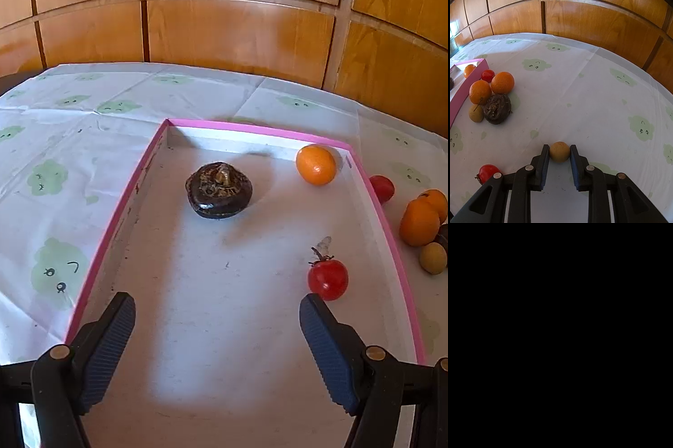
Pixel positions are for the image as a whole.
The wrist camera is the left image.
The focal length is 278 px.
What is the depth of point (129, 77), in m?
0.425
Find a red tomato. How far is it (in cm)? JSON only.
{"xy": [328, 279], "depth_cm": 15.1}
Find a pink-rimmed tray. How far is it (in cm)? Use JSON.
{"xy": [111, 232], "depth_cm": 15.9}
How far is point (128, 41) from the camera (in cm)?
49.0
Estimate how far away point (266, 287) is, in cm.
16.9
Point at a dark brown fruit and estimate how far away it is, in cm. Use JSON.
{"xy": [219, 190], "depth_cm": 19.1}
